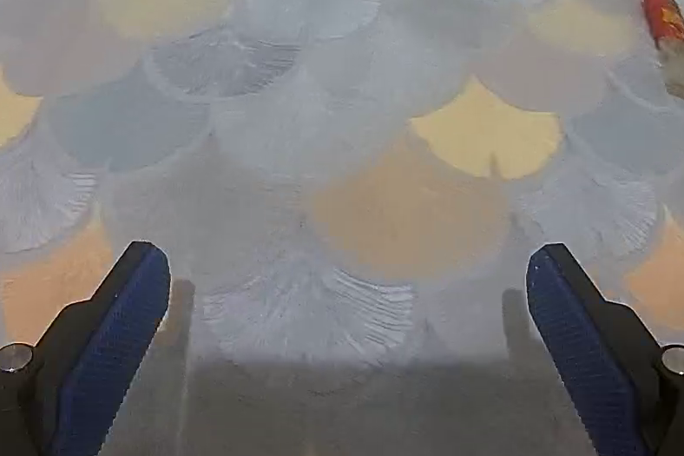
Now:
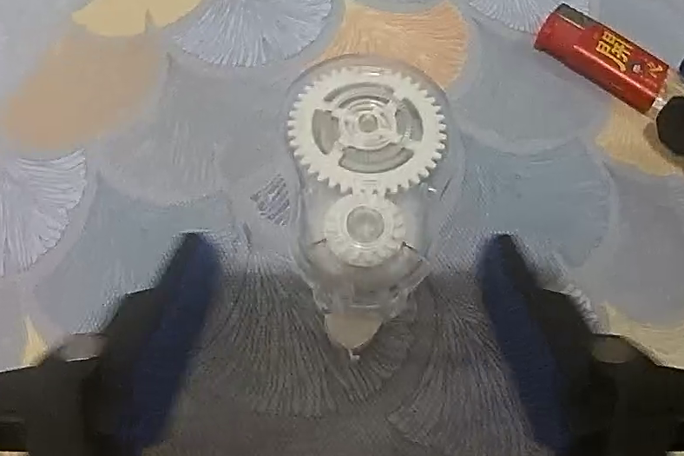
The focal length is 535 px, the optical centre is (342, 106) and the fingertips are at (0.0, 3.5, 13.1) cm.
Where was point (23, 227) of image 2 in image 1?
[328, 347]
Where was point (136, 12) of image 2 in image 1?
[481, 150]
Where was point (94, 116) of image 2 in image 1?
[428, 253]
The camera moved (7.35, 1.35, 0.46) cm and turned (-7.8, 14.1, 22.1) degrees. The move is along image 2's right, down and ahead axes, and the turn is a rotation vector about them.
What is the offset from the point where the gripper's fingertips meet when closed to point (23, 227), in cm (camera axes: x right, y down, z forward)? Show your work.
In image 1: (328, 347)
Lens distortion: too large to triangulate
Depth by eye ≈ 12.6 cm
Right of the camera ≈ -8.8 cm
Down from the camera ≈ 3.3 cm
Offset = (right, down, depth) − fingertips = (-8.8, 3.3, 12.6) − (0.0, 3.5, 13.1) = (-8.8, -0.2, -0.5) cm
Would closing now pinch that exact spot? no
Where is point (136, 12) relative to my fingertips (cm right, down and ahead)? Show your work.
In image 1: (481, 150)
Lens distortion: too large to triangulate
Depth by eye ≈ 17.7 cm
Right of the camera ≈ -7.3 cm
Down from the camera ≈ -3.3 cm
Offset = (right, down, depth) − fingertips = (-7.3, -3.3, 17.7) − (0.0, 3.5, 13.1) = (-7.3, -6.8, 4.6) cm
Would closing now pinch that exact spot? no
